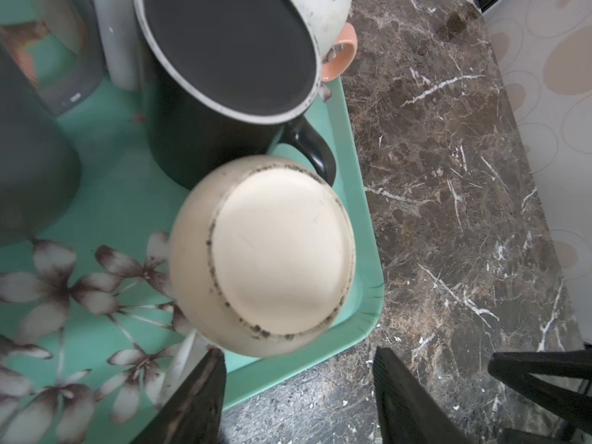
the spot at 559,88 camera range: 48 centimetres
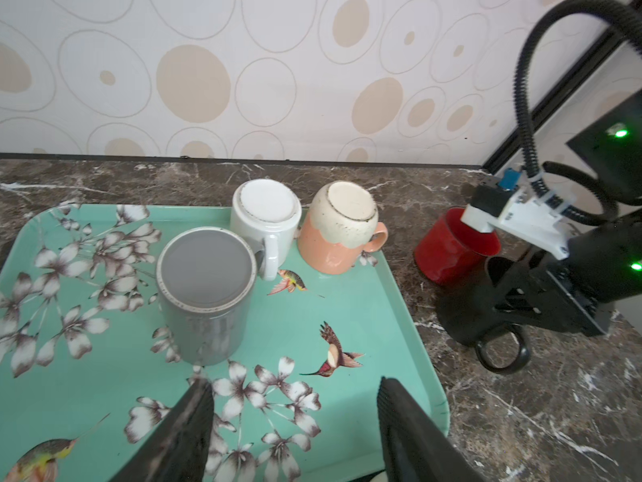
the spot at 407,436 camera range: 7 centimetres
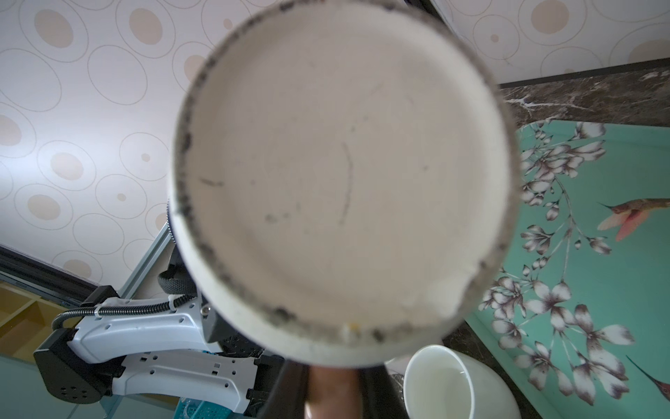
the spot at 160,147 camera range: 54 centimetres
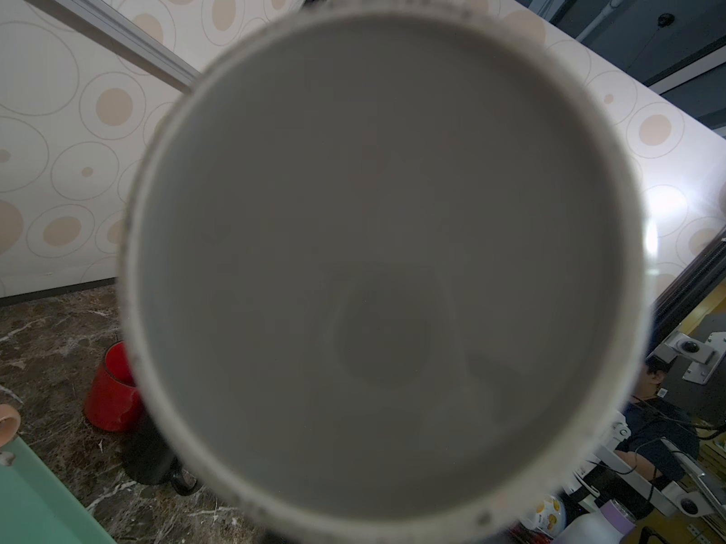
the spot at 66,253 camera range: 52 centimetres
